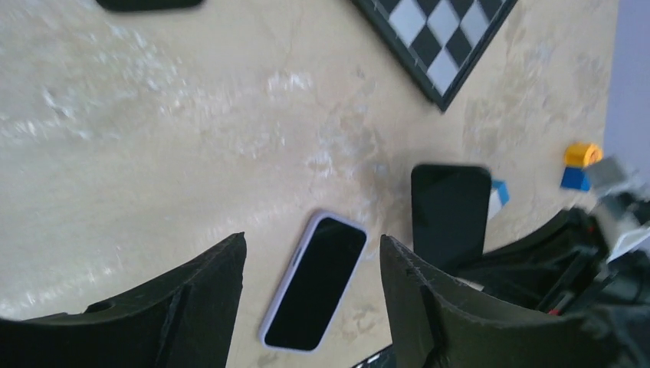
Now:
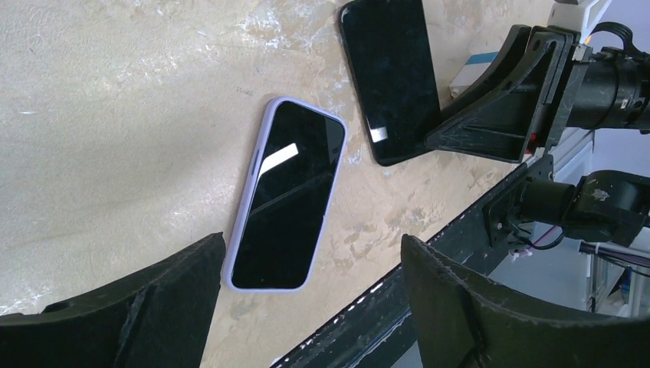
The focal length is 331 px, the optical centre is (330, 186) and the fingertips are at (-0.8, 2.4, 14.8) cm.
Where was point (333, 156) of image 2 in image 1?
[355, 255]
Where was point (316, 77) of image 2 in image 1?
[351, 196]
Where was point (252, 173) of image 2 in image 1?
[293, 264]
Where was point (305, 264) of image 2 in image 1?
[319, 333]
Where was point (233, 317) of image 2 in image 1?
[259, 365]
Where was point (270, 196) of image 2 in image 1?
[303, 282]
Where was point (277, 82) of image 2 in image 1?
[322, 199]
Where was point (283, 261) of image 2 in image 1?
[303, 330]
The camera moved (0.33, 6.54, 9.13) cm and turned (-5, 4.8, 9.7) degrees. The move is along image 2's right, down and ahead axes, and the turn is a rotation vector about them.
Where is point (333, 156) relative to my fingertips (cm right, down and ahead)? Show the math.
Same point in image 1: (355, 255)
Lens distortion: small
With the camera's turn undone = (355, 255) rotated by (5, -4.8, -9.7) degrees = (336, 222)
Disparity in y = 222 - 156 = 66 px
Pixels from centre = 222 - 186 = 36 px
Depth = (focal length * move down - pixels from centre * move ahead) / disparity = (331 * 6.54 - 36 * 9.13) / 66 = (2164.74 - 328.68) / 66 = 1836.06 / 66 = 27.8 cm
Right of the camera = (x - centre x) * depth / focal length = (333 - 330) * 27.8 / 331 = 0.3 cm
Down from the camera = (y - centre y) * depth / focal length = (156 - 186) * 27.8 / 331 = -2.5 cm
Offset = (right, down, depth) - fingertips = (0.3, -2.5, 27.8) - (-0.8, 2.4, 14.8) = (1.1, -4.9, 13.0) cm
Between the fingers? no
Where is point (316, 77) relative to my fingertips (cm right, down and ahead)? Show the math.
Same point in image 1: (351, 196)
Lens distortion: small
With the camera's turn undone = (351, 196) rotated by (5, -4.8, -9.7) degrees = (322, 166)
Disparity in y = 166 - 77 = 89 px
Pixels from centre = 166 - 186 = -20 px
Depth = (focal length * move down - pixels from centre * move ahead) / disparity = (331 * 6.54 - (-20) * 9.13) / 89 = (2164.74 - (-182.6)) / 89 = 2347.34 / 89 = 26.4 cm
Right of the camera = (x - centre x) * depth / focal length = (316 - 330) * 26.4 / 331 = -1.1 cm
Down from the camera = (y - centre y) * depth / focal length = (77 - 186) * 26.4 / 331 = -8.7 cm
Offset = (right, down, depth) - fingertips = (-1.1, -8.7, 26.4) - (-0.8, 2.4, 14.8) = (-0.3, -11.1, 11.6) cm
Between the fingers? no
